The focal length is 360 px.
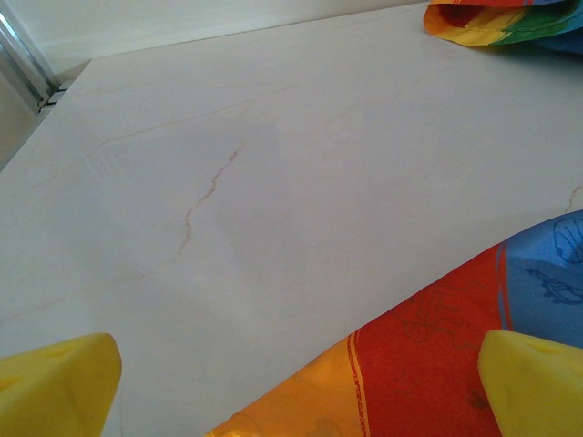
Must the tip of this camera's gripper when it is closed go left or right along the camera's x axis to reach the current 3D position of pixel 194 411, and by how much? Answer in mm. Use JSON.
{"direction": "left", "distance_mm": 42}

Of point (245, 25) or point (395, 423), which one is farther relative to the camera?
point (245, 25)

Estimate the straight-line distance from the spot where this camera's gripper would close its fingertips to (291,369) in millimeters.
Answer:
67

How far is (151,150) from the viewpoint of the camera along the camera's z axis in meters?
0.282

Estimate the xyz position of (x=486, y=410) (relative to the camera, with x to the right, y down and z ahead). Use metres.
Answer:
(0.061, 0.061, 0.112)

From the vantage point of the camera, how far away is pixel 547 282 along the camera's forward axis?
0.119 metres

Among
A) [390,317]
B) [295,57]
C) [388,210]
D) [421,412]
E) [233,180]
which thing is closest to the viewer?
[421,412]

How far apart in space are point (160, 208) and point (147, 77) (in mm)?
207

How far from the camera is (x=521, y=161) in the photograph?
211mm

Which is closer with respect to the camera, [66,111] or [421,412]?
[421,412]

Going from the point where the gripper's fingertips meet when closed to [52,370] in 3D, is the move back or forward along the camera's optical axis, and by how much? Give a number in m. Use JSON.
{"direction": "back", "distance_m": 0.022}

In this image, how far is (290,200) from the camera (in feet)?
0.724

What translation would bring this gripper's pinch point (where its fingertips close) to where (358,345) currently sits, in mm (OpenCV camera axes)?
(24, 15, 45)

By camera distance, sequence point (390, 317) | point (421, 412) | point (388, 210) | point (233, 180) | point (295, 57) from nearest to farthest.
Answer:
1. point (421, 412)
2. point (390, 317)
3. point (388, 210)
4. point (233, 180)
5. point (295, 57)

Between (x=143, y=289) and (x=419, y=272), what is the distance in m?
0.145

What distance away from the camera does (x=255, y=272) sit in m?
0.190

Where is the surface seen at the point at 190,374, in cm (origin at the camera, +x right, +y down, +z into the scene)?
(-4.5, 7.0, 15.9)

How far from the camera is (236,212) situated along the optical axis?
222 mm

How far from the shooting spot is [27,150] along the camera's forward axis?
0.315 metres

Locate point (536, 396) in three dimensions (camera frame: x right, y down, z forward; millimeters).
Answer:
(50, 37, 73)

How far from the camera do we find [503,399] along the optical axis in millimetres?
84

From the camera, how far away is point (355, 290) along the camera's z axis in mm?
173

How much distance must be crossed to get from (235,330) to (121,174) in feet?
0.542

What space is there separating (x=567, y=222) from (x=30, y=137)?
1.342 ft

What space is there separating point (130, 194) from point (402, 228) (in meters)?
0.183

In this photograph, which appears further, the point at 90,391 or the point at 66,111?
the point at 66,111

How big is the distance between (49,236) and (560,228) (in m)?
0.282
